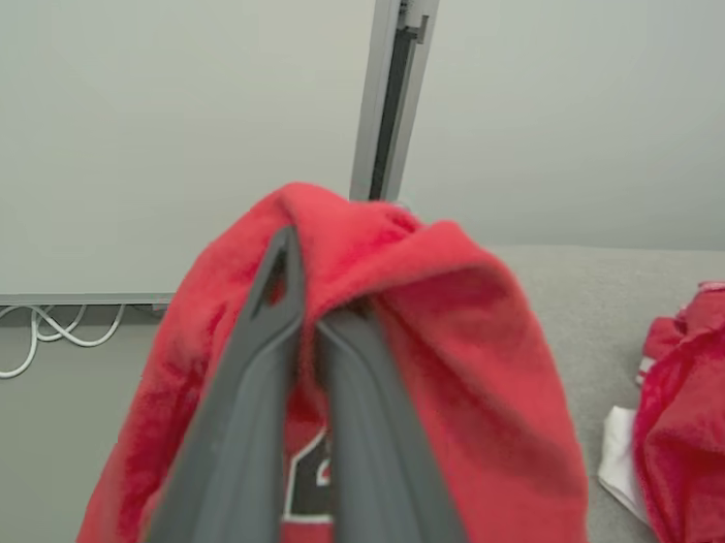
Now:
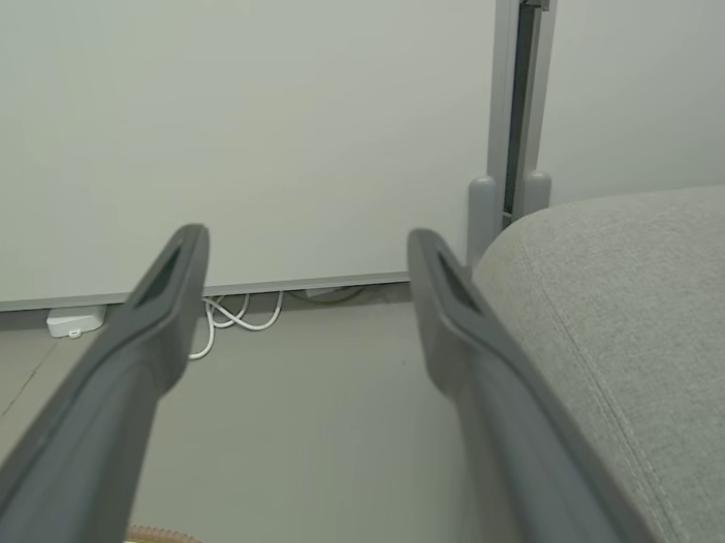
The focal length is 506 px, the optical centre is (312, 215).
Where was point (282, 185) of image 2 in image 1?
[128, 189]
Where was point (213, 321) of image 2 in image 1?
[37, 333]
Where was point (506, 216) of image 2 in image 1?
hidden
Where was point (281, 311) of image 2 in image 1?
[119, 326]
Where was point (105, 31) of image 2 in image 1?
out of view
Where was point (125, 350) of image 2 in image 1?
on the gripper
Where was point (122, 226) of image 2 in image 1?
out of view
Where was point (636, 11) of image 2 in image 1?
[505, 59]
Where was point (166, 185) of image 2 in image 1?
out of view
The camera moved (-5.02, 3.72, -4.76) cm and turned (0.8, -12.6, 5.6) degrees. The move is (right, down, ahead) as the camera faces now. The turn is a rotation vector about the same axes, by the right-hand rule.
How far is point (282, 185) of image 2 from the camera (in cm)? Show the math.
Match in image 1: (128, 189)
Lens distortion: small
Corrected for the turn = (128, 189) rotated by (-0.8, 12.6, -5.6) degrees = (245, 209)
Shift in x = 245 - 282 = -37 px
Pixels from centre = 245 - 312 = -67 px
Depth = (focal length × move right - pixels from centre × move ahead) / shift = (506 × (-5.02) - (-67) × (-4.76)) / (-37) = (-2540.12 - 318.92) / (-37) = -2859.04 / (-37) = 77.3 cm
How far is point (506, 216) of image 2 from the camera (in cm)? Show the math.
Match in image 1: hidden, so can't triangulate
Depth ≈ 79.9 cm
